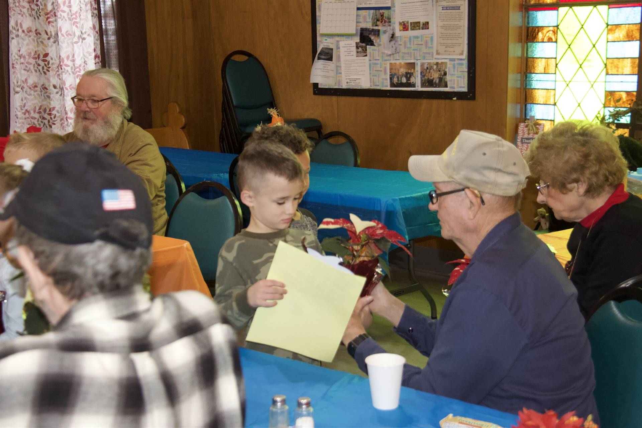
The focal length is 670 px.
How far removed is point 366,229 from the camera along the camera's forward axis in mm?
1599

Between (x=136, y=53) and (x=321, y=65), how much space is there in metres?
1.81

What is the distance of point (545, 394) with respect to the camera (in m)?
1.43

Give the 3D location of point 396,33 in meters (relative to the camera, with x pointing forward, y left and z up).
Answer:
(5.11, -0.58, 1.38)

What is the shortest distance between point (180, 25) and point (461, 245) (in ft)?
17.8

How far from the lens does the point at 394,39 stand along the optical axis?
16.8 feet

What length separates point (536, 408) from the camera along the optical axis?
1.43 metres

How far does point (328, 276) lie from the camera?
1.46 metres

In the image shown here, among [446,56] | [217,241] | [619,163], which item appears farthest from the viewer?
[446,56]

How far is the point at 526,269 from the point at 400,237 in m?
0.32

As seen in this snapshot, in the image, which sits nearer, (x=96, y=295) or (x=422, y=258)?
(x=96, y=295)

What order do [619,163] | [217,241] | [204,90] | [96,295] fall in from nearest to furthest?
[96,295] → [619,163] → [217,241] → [204,90]

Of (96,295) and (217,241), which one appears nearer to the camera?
(96,295)

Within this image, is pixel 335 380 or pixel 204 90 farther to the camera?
pixel 204 90

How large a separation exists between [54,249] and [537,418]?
720 mm

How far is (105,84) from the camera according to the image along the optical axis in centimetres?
350

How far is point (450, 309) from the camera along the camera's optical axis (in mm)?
1430

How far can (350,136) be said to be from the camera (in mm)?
5316

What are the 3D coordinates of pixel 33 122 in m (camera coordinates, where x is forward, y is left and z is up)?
(5.27, 2.27, 0.72)

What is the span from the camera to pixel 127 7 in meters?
6.01

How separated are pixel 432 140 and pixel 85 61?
2.85m

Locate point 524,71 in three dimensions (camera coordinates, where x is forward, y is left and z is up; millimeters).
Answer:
(4730, -1442, 1009)

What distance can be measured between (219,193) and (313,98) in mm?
1871
